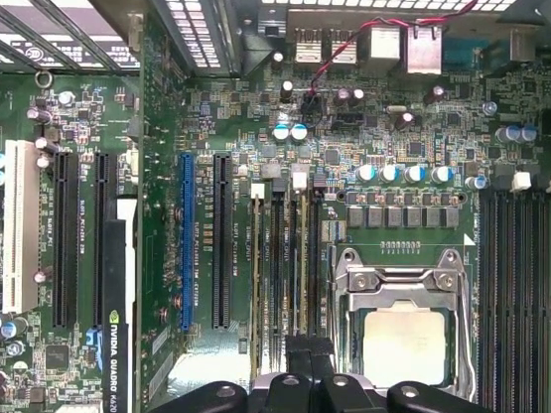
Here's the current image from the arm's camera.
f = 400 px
So how far away from us is pixel [75, 358] in this picture?
Answer: 209 mm
How much distance separates the camera from pixel [129, 224]?
Answer: 141 mm
Report the point-to-point distance between pixel [76, 218] and pixel [542, 250].
Answer: 251 mm
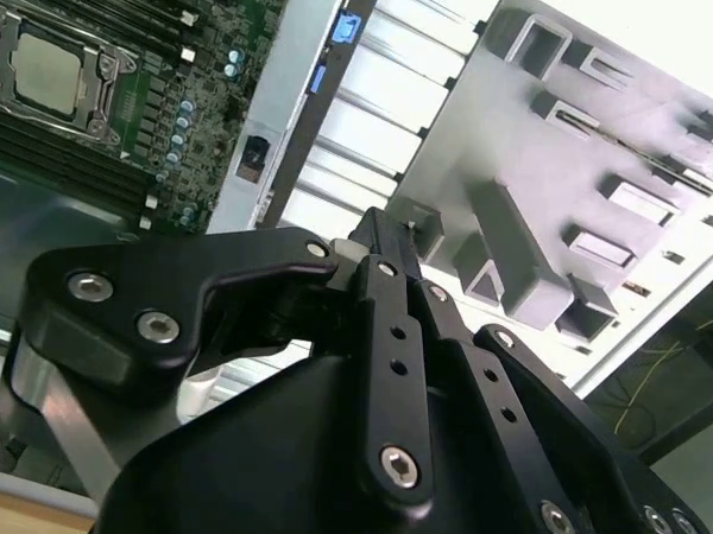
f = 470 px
So how far away from us is pixel [385, 363] in this picture?
Answer: 86 mm
How much distance separates the camera from pixel [442, 475]?
Answer: 77 mm
Report the point-to-point distance between pixel [385, 363] and pixel [118, 75].
Answer: 319 mm
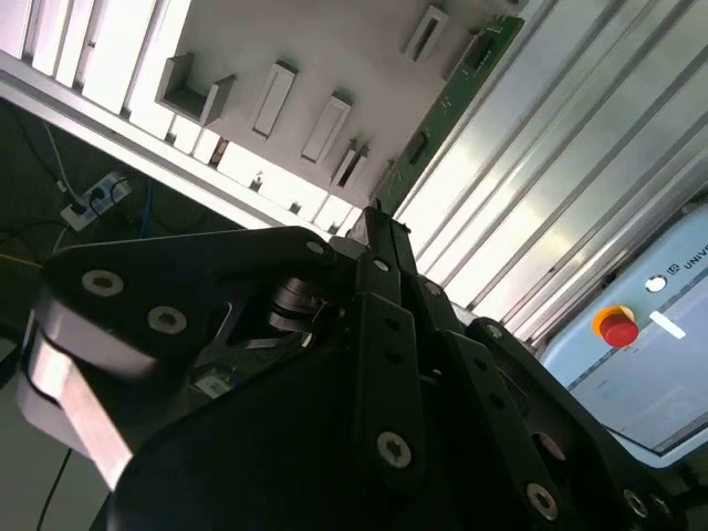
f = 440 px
So how far away from us is pixel [236, 342] in this picture?
Answer: 105 mm
How much distance separates the camera from pixel [54, 33]?
Answer: 331 mm
Report the point-to-point distance between pixel [236, 342] and pixel [303, 169].
Answer: 281 mm
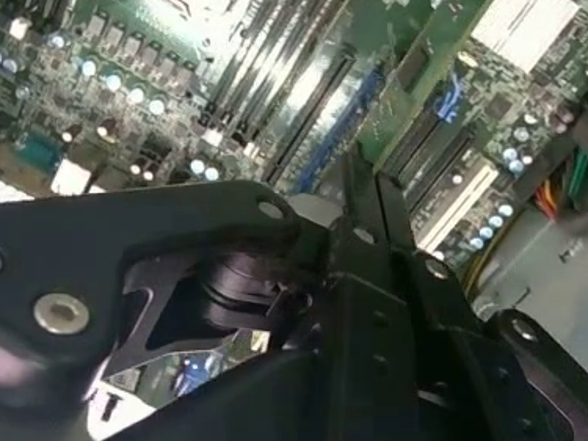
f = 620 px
So how far away from us is pixel [77, 10] in this picture?
Answer: 335 mm
How much distance separates the camera from pixel [32, 228]?
Answer: 84 mm
Report the point-to-point distance between pixel [25, 206] and pixel [32, 228].
Answer: 5 mm
